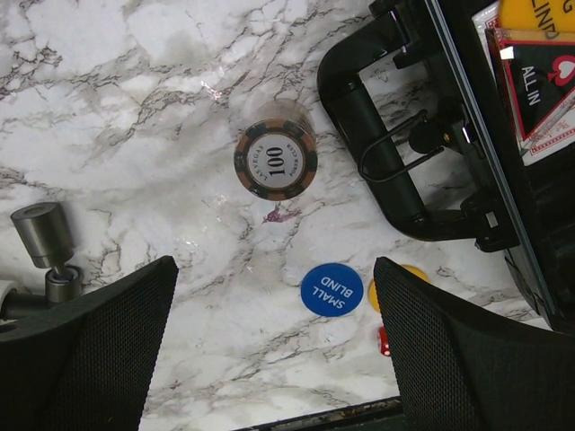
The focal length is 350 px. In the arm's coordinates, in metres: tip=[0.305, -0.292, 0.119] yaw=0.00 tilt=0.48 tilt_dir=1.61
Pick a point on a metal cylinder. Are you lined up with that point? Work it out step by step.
Metal cylinder: at (40, 233)
Spot straight below the gripper: (283, 190)
Error right in the picture ≈ -0.165 m
Error up in the picture ≈ -0.026 m
Picture right, in the arm's axes = (cos(yaw), sin(yaw)) = (cos(0.00), sin(0.00)) = (1.000, 0.000)
Picture up, in the arm's axes = (-sin(yaw), cos(yaw)) = (0.000, 1.000)
Move = error right · picture right + error up · picture up = -0.165 · (1.000, 0.000) + (-0.026) · (0.000, 1.000) = (-0.165, -0.026) m
Goal = tip + move = (0.305, -0.292) + (-0.165, -0.026) = (0.140, -0.318) m
Length of the move = √((-0.165)² + (-0.026)²) = 0.167 m
Lined up (within 0.02 m)? 0.167 ≥ 0.02, so no
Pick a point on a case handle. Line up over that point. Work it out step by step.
Case handle: at (377, 153)
Spot straight below the gripper: (283, 190)
Error right in the picture ≈ 0.056 m
Error up in the picture ≈ 0.031 m
Picture right, in the arm's axes = (cos(yaw), sin(yaw)) = (cos(0.00), sin(0.00)) = (1.000, 0.000)
Picture up, in the arm's axes = (-sin(yaw), cos(yaw)) = (0.000, 1.000)
Move = error right · picture right + error up · picture up = 0.056 · (1.000, 0.000) + 0.031 · (0.000, 1.000) = (0.056, 0.031) m
Goal = tip + move = (0.305, -0.292) + (0.056, 0.031) = (0.361, -0.261) m
Length of the move = √(0.056² + 0.031²) = 0.064 m
Already lined up (within 0.02 m)? 0.064 ≥ 0.02, so no
